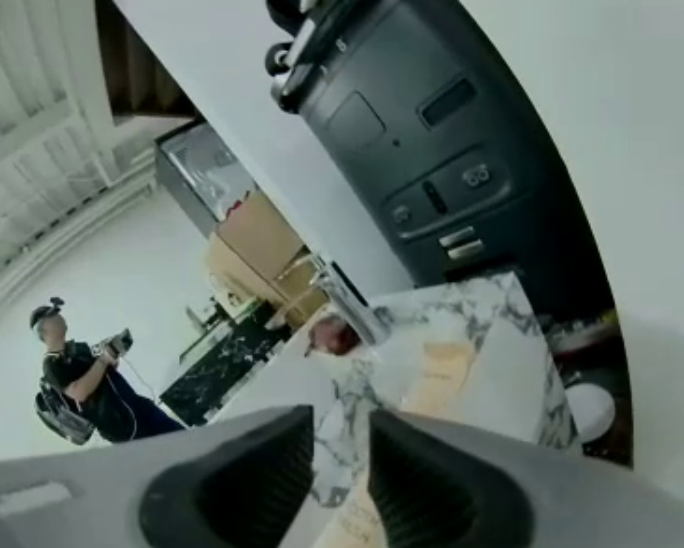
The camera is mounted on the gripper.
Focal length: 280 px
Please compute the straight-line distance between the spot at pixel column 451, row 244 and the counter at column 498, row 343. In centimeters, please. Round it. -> 50 centimeters
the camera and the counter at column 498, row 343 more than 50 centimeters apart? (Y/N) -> N
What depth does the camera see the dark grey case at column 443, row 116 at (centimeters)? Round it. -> 53 centimeters
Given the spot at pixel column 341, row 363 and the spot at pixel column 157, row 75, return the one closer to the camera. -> The spot at pixel column 341, row 363
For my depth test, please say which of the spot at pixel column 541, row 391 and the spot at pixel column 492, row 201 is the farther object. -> The spot at pixel column 492, row 201
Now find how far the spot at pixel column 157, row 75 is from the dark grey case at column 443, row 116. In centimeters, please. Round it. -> 247 centimeters
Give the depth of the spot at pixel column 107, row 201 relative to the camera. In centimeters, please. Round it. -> 258 centimeters
